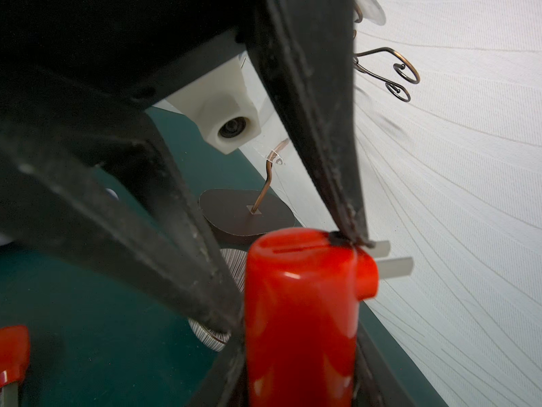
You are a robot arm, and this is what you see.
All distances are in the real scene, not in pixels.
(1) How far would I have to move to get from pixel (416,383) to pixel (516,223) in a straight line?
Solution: roughly 11.8 inches
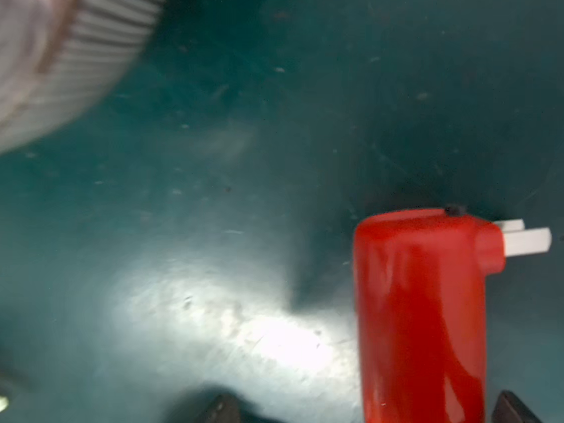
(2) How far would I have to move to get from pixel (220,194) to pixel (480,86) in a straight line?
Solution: roughly 3.6 inches
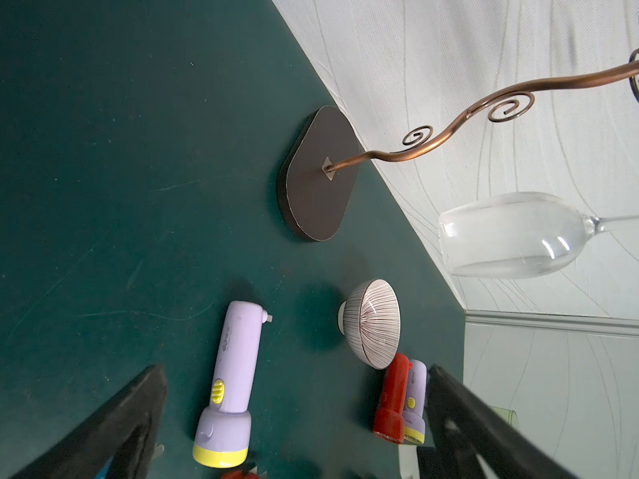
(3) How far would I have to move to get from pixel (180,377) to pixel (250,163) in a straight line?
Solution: roughly 8.5 inches
